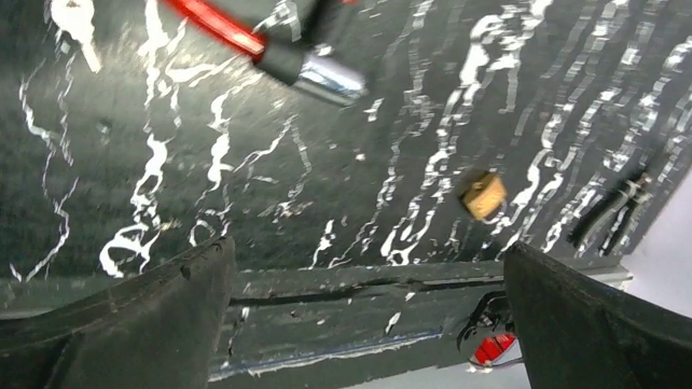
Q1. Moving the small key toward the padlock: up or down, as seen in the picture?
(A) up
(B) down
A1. B

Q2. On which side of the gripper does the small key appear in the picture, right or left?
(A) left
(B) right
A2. A

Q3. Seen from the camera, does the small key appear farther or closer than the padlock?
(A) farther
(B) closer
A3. B

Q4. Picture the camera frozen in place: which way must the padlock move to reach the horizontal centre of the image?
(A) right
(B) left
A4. B

